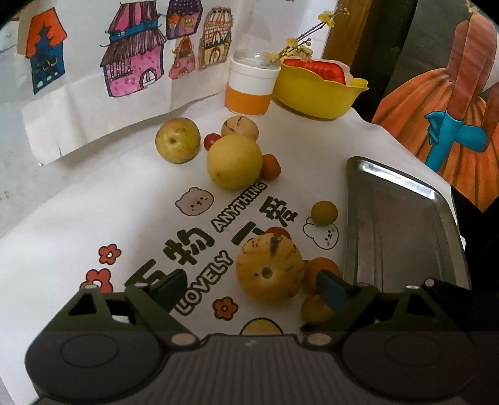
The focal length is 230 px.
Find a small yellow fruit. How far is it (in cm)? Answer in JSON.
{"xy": [269, 264], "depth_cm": 15.2}
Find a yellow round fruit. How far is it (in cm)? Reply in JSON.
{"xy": [234, 158], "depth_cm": 21.6}
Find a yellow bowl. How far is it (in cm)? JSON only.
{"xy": [300, 89], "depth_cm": 35.9}
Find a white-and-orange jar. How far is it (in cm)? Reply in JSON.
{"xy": [252, 73], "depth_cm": 30.8}
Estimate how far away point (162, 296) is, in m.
0.107
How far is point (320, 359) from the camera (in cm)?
5.0
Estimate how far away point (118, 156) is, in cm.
24.5
